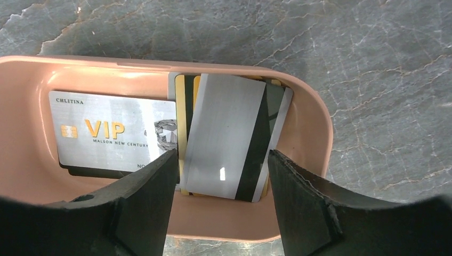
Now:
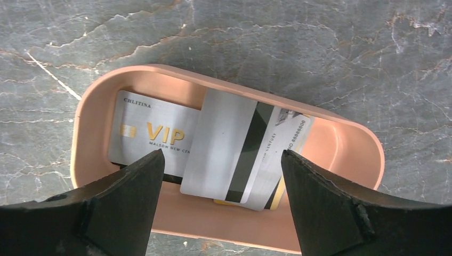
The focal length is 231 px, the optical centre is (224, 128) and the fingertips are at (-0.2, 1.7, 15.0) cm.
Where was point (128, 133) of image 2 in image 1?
[70, 133]
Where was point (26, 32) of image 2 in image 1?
out of view
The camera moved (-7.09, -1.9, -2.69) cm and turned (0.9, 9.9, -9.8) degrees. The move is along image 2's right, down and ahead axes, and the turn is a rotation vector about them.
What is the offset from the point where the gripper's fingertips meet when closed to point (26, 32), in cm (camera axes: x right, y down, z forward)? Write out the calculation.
In image 1: out of view, so can't triangulate
Depth by eye: about 14.4 cm
Right of the camera: about -12.5 cm
Down from the camera: about -6.1 cm
Offset = (right, down, depth) - fingertips = (-12.5, -6.1, 14.4) - (-0.2, 1.7, 15.0) = (-12.3, -7.8, -0.6) cm
Between the fingers? no
